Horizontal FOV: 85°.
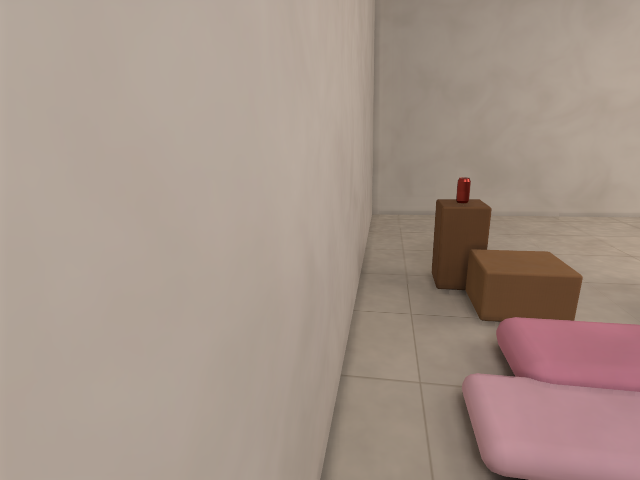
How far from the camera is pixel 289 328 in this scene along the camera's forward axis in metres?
0.51

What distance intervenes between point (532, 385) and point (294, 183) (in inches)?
34.99

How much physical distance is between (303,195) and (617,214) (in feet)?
11.88

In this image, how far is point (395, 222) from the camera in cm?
311.5

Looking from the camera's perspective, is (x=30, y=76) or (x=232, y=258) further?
(x=232, y=258)

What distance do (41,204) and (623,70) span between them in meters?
3.86

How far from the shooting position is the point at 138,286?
193mm

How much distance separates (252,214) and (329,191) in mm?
495

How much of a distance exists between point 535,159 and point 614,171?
0.64 meters

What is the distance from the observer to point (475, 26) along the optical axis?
9.396ft

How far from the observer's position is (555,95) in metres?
2.90

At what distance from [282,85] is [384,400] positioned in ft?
3.03

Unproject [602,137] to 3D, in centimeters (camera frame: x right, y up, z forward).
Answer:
(234.9, 85.2, 292.3)

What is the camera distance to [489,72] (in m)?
2.94

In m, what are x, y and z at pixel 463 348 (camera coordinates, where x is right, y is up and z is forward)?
(0.520, -0.393, 1.274)

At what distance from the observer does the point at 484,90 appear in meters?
2.98

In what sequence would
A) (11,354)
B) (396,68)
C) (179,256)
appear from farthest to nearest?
(396,68), (179,256), (11,354)

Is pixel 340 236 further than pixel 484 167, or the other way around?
pixel 484 167

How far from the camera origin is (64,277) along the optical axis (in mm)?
148

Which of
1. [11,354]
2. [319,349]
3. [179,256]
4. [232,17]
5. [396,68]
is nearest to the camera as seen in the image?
[11,354]

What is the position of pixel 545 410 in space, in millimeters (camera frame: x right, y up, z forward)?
(554, -419, 864)

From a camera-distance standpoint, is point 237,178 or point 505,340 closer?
point 237,178

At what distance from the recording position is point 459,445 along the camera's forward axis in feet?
2.89
